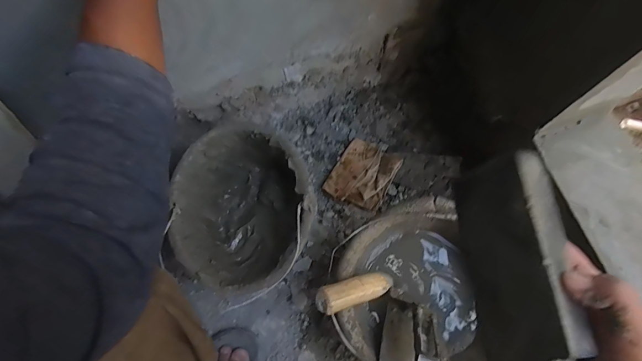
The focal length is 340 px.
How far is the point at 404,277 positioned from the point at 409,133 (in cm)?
29.3

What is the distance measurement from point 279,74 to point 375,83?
0.231 meters

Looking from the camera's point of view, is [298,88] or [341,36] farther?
[298,88]

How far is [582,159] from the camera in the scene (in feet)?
1.495

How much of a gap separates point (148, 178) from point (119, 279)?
0.253 feet

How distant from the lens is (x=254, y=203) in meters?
0.637

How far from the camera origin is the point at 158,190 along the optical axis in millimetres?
278

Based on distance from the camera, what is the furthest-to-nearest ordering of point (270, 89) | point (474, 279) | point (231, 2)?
point (270, 89)
point (231, 2)
point (474, 279)

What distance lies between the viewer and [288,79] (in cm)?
58.9

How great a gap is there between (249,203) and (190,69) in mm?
258

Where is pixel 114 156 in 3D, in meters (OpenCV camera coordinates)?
(-0.151, -0.018, 0.251)

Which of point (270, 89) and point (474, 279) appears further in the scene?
point (270, 89)

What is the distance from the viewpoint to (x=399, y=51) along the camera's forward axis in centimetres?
65.4

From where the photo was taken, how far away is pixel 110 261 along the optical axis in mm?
239

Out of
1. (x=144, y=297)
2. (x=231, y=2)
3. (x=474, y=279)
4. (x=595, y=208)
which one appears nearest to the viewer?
(x=144, y=297)

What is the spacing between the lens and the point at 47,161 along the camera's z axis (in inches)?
9.49

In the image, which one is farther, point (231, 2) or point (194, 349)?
point (231, 2)

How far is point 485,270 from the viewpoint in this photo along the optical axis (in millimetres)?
293

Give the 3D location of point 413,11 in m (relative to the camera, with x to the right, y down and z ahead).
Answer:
(0.144, -0.262, 0.534)

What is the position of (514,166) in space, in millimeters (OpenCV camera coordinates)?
(155, -11, 275)

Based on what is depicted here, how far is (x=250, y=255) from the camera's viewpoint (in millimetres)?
578

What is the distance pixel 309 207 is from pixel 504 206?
26.4cm

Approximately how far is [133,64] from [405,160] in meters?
0.498
